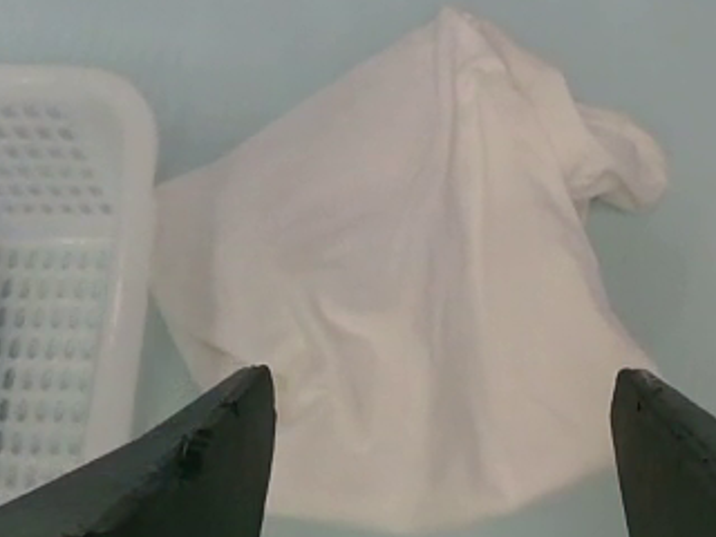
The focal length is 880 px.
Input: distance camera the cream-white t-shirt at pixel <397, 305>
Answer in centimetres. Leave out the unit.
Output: 38.8
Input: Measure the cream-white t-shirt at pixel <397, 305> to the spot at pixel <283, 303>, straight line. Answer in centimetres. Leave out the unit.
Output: 5.8
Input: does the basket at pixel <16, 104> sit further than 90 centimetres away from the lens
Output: Nope
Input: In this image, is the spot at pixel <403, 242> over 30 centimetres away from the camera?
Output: Yep
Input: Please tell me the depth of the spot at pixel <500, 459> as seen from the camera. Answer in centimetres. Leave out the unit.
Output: 37.2
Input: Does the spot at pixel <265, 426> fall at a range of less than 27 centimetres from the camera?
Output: Yep
